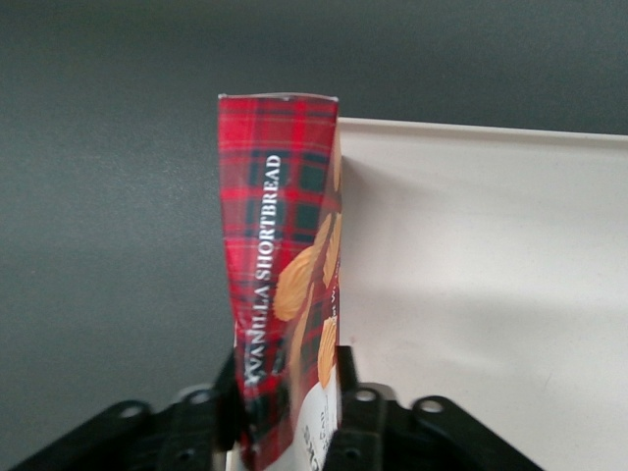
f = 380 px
Question: Is the tray seen at (491, 276) farther from the camera than the red cookie box seen at (280, 285), or is it the other way around?
Answer: the tray

Question: Is the spot at pixel (305, 213) farther from the camera than the spot at pixel (601, 227), or is it the other way around?
Answer: the spot at pixel (601, 227)

Question: Distance between the tray seen at (491, 276) and the spot at pixel (551, 284) please
Measure in centimetres. Roughly is fine.
Answer: 4 centimetres

Question: I'd like the distance from the camera to the spot at pixel (212, 221). Measure in centimetres. Roughly is fine.
Answer: 24 centimetres

Question: How far is the red cookie box seen at (280, 285) from the spot at pixel (593, 191) (centimetres)? Roughly is fine.
Answer: 22 centimetres

